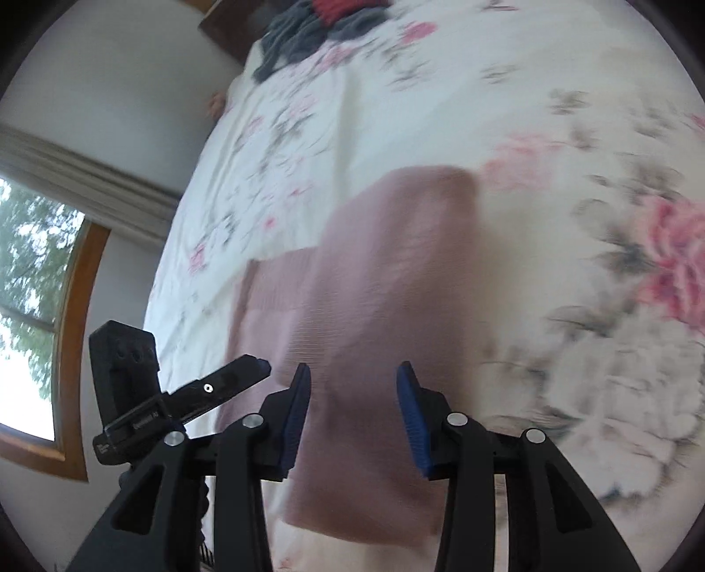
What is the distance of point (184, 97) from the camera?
1166 millimetres

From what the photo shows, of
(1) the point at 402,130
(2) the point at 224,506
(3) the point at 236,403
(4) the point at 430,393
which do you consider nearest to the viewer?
(2) the point at 224,506

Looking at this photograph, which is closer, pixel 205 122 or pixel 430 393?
pixel 430 393

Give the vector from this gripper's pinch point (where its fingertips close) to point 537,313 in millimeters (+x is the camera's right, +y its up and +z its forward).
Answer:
(122, 27, 19)

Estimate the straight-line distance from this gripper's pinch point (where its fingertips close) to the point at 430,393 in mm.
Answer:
46

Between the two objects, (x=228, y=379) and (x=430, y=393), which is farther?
(x=228, y=379)

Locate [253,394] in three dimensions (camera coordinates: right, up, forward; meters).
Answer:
(-0.128, -0.124, 0.320)

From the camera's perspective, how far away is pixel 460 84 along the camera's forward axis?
0.24 metres

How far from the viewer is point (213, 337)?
1.396 feet

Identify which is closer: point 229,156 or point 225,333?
point 225,333

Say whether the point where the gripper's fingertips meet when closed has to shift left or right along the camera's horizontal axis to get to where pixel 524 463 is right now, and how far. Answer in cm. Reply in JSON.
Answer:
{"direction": "right", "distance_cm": 4.9}

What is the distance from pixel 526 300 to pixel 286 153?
1.581 feet

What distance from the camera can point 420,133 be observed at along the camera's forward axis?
0.27 meters

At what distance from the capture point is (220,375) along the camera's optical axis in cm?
15.2

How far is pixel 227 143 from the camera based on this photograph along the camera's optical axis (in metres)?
0.71

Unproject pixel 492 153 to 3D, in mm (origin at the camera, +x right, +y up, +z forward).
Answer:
(130, 134, 198)

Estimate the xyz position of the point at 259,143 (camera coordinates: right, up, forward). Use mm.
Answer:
(-226, 385, 558)

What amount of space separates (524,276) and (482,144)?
142mm

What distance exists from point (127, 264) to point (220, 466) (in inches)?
59.85

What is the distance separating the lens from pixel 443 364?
0.511 ft

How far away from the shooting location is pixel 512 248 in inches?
6.67

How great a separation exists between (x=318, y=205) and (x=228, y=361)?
0.872ft

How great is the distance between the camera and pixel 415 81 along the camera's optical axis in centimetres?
29.8

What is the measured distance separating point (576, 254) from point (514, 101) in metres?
0.18

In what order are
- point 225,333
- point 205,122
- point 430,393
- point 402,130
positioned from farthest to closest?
point 205,122, point 225,333, point 402,130, point 430,393

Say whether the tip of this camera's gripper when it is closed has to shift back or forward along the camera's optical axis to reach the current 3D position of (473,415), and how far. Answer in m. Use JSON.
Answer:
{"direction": "forward", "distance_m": 0.029}

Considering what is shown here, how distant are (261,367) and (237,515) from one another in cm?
13.3
